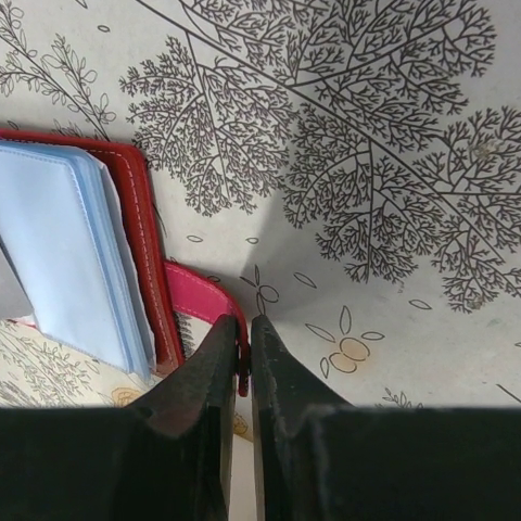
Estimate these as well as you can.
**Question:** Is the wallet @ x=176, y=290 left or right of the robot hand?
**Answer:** left

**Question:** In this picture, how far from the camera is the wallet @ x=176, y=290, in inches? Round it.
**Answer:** 7

